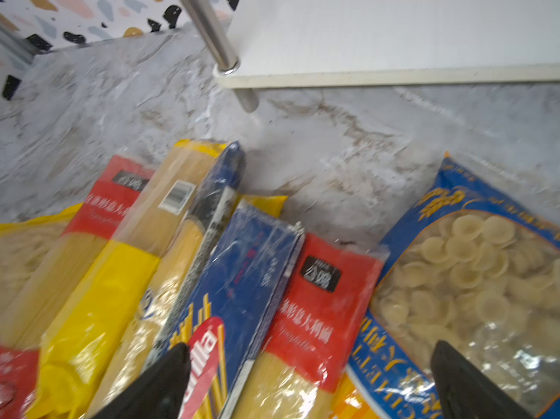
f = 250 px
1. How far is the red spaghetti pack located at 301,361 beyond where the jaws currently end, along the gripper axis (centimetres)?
around 7.0 cm
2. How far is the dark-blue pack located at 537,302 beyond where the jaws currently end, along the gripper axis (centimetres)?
around 6.2 cm
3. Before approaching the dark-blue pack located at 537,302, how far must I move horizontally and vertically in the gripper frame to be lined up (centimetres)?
15.6 cm to the right and 3.8 cm down
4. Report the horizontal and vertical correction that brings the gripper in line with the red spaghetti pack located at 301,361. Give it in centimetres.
0.7 cm to the left and 10.6 cm down
